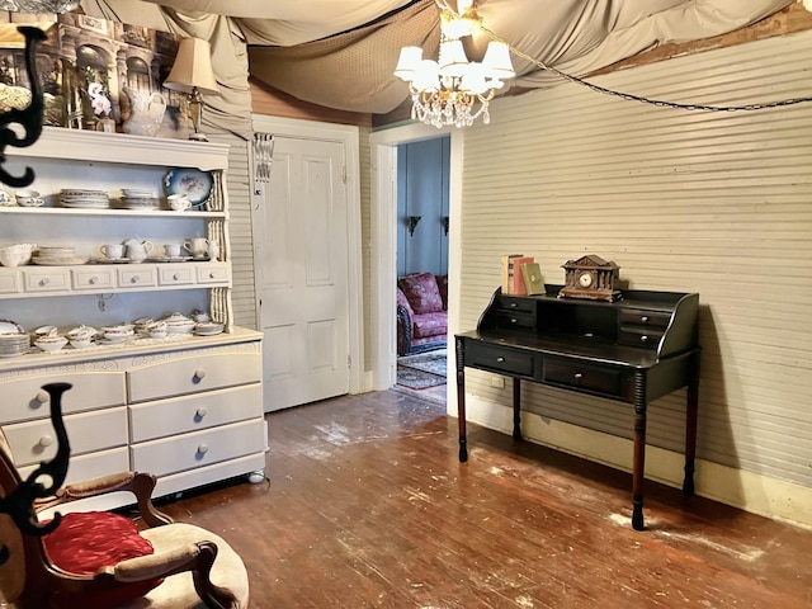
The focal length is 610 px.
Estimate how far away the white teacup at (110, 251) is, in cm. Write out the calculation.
Endpoints: (99, 251), (124, 251)
True size ≈ 12.0 cm
Apparent size = 124 - 99 = 25 px
Distance = focal length * true size / apparent size = 610 * 12.0 / 25 = 292.8 cm
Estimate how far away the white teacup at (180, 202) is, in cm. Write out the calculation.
Endpoints: (167, 203), (191, 203)
True size ≈ 12.7 cm
Apparent size = 191 - 167 = 24 px
Distance = focal length * true size / apparent size = 610 * 12.7 / 24 = 322.8 cm
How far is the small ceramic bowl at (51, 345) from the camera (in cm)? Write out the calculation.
Endpoints: (34, 344), (67, 343)
True size ≈ 14.9 cm
Apparent size = sqrt((67 - 34)^2 + (344 - 343)^2) = 33 px
Distance = focal length * true size / apparent size = 610 * 14.9 / 33 = 275.4 cm
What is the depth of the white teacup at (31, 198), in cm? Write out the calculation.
Endpoints: (15, 198), (44, 198)
True size ≈ 13.4 cm
Apparent size = 44 - 15 = 29 px
Distance = focal length * true size / apparent size = 610 * 13.4 / 29 = 281.9 cm
